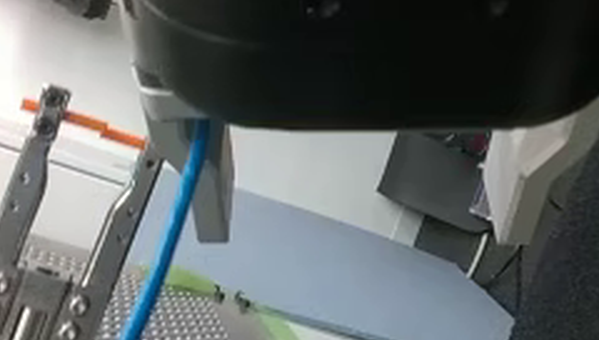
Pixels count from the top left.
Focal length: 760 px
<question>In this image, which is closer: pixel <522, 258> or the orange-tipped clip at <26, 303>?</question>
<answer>The orange-tipped clip at <26, 303>.</answer>
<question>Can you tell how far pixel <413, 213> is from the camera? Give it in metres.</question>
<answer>Approx. 1.618 m.</answer>
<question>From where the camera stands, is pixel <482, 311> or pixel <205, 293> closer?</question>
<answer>Pixel <205, 293>.</answer>
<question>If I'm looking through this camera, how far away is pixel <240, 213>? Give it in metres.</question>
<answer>Approx. 1.238 m.</answer>
